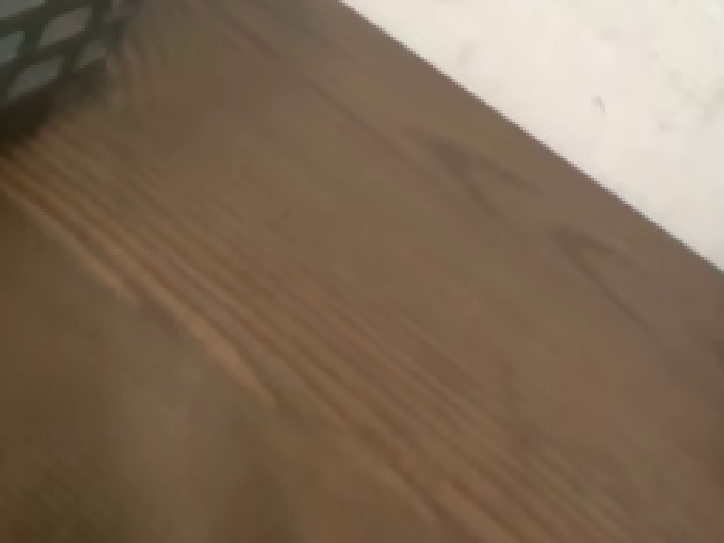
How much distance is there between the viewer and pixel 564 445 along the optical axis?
39.8cm

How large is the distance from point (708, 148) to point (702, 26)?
7.8cm

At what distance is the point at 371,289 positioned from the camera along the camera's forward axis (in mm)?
402

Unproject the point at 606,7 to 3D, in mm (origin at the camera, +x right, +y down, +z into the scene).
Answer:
(150, -163, 565)

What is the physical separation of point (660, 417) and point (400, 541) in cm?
19.2

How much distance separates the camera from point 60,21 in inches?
10.88

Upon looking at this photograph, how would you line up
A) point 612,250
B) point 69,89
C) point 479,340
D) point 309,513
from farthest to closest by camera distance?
point 612,250 > point 479,340 > point 69,89 > point 309,513

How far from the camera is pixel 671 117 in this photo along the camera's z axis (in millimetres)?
584

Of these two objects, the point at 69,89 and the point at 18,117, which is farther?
the point at 69,89

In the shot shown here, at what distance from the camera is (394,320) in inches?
15.61

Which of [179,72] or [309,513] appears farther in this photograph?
[179,72]

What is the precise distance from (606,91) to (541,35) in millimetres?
55

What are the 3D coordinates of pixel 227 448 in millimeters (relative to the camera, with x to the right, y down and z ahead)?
(-44, 57, 302)

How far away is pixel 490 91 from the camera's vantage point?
61.2cm

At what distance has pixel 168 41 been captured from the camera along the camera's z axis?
45.6cm

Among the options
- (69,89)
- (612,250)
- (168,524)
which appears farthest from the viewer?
(612,250)

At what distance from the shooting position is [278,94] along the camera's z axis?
0.475 metres

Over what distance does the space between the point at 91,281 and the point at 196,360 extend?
4.6cm

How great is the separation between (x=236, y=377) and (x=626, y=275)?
0.293 m

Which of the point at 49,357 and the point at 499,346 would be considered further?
the point at 499,346

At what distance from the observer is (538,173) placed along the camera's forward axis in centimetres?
57.4

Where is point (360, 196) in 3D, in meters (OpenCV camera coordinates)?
(-0.001, -0.037, 0.449)

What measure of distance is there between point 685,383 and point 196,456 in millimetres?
294
